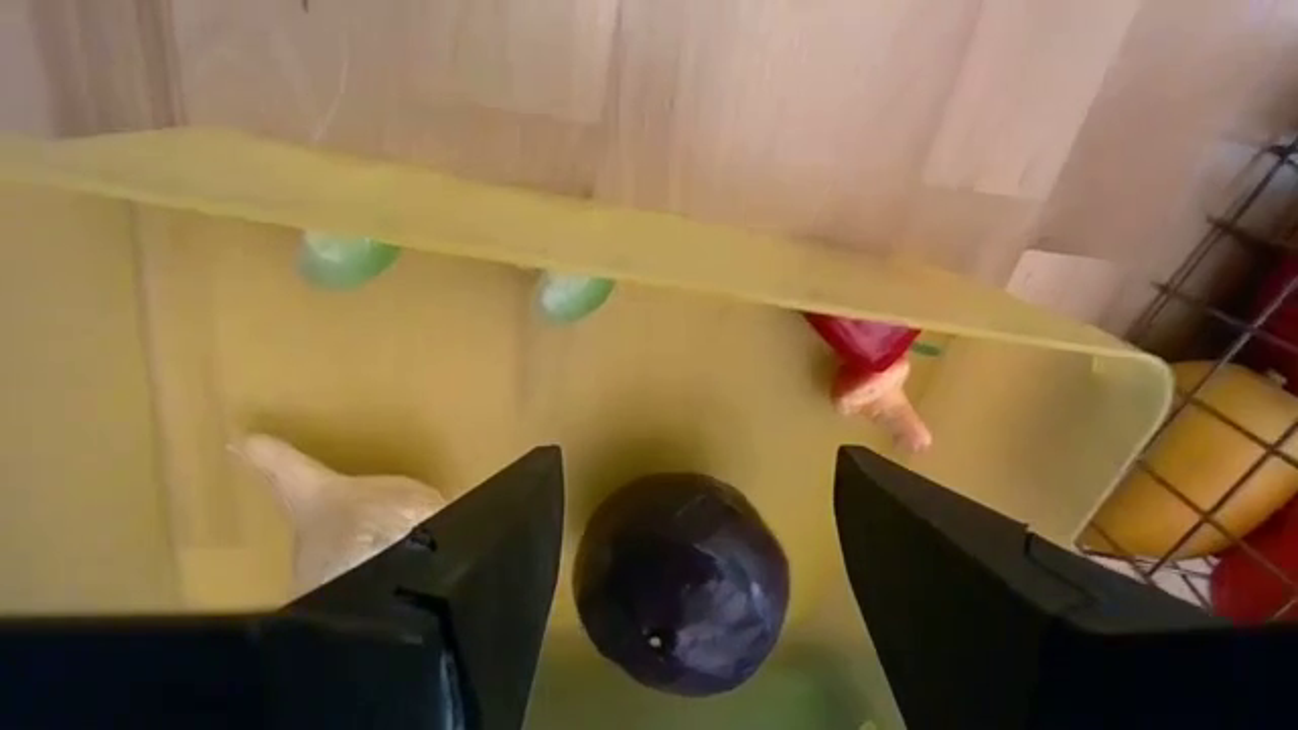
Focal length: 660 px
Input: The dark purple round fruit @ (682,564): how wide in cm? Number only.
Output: 7.2
